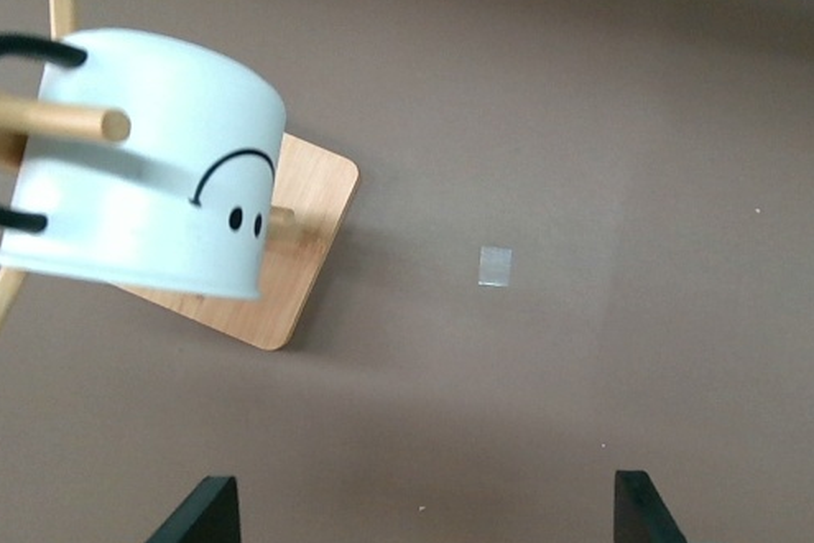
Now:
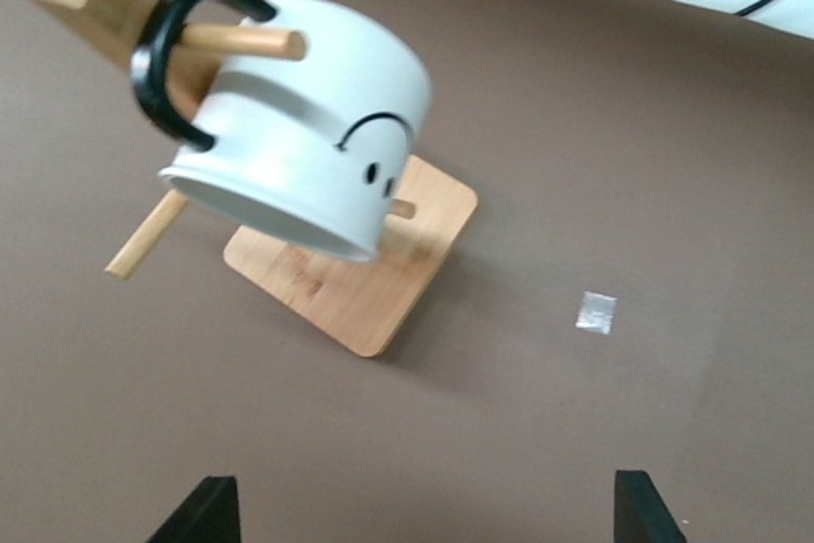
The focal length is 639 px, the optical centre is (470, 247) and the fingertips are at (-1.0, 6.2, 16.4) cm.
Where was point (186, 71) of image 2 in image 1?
out of view
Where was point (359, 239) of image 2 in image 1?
[239, 290]
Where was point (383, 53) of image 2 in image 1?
[223, 82]
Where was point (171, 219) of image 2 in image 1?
[17, 291]
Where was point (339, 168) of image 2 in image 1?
[199, 224]
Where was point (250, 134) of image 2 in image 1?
[86, 206]
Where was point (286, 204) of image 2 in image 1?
[149, 279]
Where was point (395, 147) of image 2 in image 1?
[256, 184]
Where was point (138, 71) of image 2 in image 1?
out of view
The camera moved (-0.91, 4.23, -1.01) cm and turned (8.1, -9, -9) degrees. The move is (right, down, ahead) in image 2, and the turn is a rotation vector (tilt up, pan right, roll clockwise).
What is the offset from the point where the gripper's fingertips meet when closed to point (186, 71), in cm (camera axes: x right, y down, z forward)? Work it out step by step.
Same point in image 1: out of view, so can't triangulate
Estimated depth ≈ 25.0 cm
Right of the camera = (x - centre x) · depth / focal length = (186 - 470) · 25.0 / 639 = -11.1 cm
Down from the camera = (y - centre y) · depth / focal length = (71 - 247) · 25.0 / 639 = -6.9 cm
Offset = (right, down, depth) - fingertips = (-11.1, -6.9, 25.0) - (-1.0, 6.2, 16.4) = (-10.1, -13.1, 8.6) cm
Between the fingers? no
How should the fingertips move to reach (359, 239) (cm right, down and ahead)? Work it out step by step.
Same point in image 1: (239, 290)
Lens distortion: small
With the camera's turn undone = (239, 290) rotated by (-8.1, 9, 9) degrees = (334, 350)
Parallax in y = 350 - 239 = 111 px
Pixels from centre = 350 - 247 = 103 px
Depth = (focal length · move down - pixels from centre · move ahead) / parallax = (639 · 4.23 - 103 · (-1.01)) / 111 = (2702.97 - (-104.03)) / 111 = 2807 / 111 = 25.3 cm
Right of the camera = (x - centre x) · depth / focal length = (359 - 470) · 25.3 / 639 = -4.4 cm
Down from the camera = (y - centre y) · depth / focal length = (239 - 247) · 25.3 / 639 = -0.3 cm
Offset = (right, down, depth) - fingertips = (-4.4, -0.3, 25.3) - (-1.0, 6.2, 16.4) = (-3.4, -6.5, 8.9) cm
Between the fingers? no
